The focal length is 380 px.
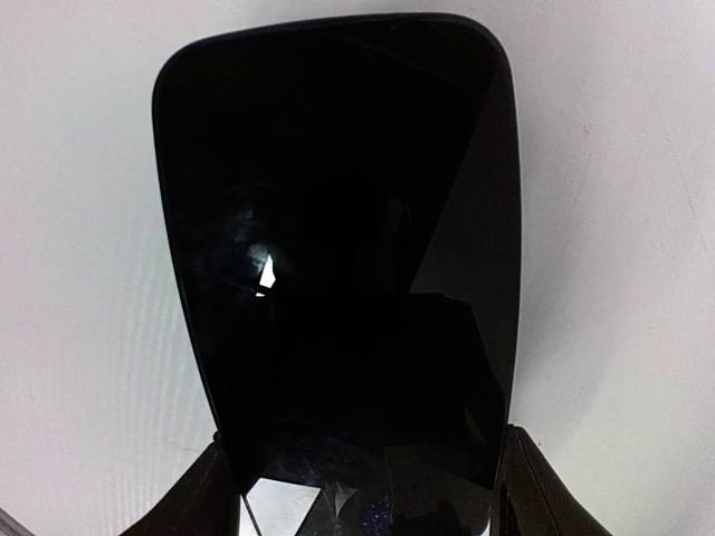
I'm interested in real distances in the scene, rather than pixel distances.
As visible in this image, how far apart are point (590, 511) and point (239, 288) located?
15.8 cm

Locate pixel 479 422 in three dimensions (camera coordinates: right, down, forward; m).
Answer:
(0.032, 0.037, 0.085)

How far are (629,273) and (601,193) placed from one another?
2.7 cm

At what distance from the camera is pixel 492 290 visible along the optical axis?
7.8 centimetres

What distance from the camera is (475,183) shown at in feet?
0.235

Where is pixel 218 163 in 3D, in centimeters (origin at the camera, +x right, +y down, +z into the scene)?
(-2.6, -2.1, 7.1)

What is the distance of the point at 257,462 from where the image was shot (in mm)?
87

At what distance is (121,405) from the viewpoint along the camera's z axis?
119 millimetres

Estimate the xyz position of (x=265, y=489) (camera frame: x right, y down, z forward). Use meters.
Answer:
(-0.022, 0.059, 0.089)

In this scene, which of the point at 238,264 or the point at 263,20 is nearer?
the point at 238,264

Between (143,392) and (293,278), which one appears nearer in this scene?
(293,278)

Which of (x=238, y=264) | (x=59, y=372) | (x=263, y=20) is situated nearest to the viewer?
(x=238, y=264)

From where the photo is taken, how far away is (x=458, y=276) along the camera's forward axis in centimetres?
7.7

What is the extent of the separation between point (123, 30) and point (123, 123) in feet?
0.119

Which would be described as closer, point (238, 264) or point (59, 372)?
point (238, 264)

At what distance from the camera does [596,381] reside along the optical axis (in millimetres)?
106

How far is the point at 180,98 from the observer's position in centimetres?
6.8

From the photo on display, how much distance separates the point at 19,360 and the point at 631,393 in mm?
244

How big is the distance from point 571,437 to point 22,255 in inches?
8.50

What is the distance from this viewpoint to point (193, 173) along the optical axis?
0.234 ft

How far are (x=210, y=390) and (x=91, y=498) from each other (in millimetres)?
129

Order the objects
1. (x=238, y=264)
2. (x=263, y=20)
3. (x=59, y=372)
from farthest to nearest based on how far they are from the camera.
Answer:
(x=59, y=372) > (x=263, y=20) > (x=238, y=264)

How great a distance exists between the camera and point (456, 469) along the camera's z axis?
8.7 centimetres
